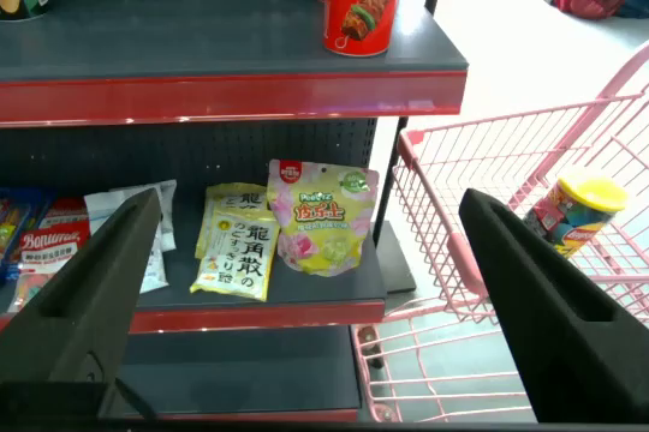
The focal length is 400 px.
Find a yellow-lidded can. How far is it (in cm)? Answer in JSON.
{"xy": [573, 210], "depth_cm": 42.7}
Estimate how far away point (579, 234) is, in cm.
44.0
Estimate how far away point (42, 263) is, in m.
0.688
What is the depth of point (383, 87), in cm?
36.3
